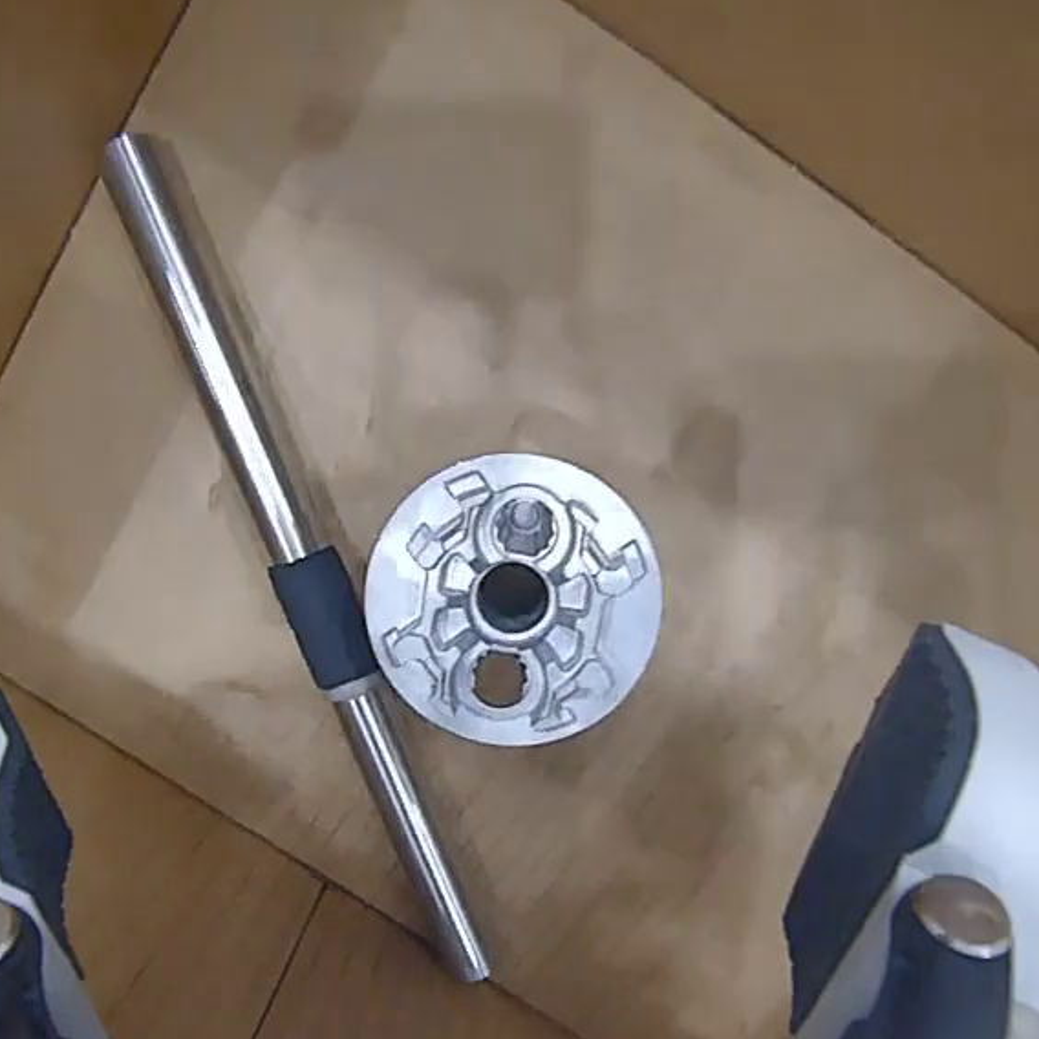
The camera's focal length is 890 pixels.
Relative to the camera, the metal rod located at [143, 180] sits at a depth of 204 mm.
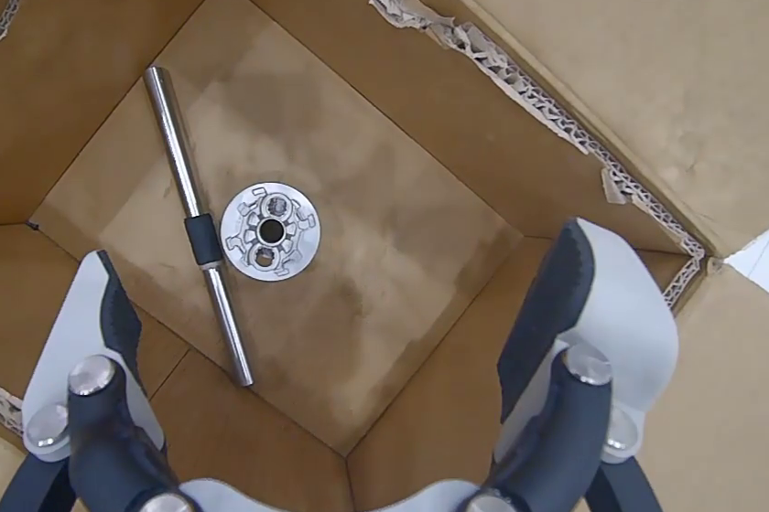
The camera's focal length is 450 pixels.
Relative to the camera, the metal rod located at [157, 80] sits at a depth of 298 mm.
